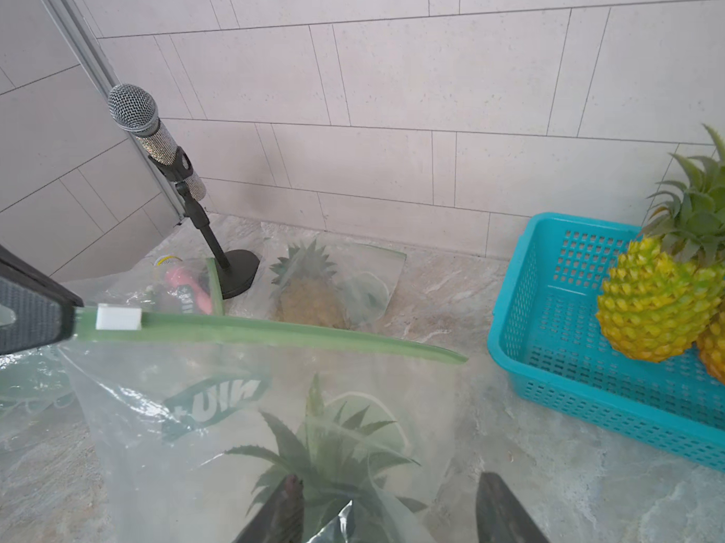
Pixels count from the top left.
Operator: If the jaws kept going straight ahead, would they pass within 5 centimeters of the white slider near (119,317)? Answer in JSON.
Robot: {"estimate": false}
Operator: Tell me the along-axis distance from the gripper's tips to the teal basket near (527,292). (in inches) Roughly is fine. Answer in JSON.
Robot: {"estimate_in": 14}
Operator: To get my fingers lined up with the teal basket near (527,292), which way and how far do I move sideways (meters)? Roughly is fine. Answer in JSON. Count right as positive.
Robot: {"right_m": 0.19}
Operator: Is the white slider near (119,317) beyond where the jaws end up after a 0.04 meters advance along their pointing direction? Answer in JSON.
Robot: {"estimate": true}
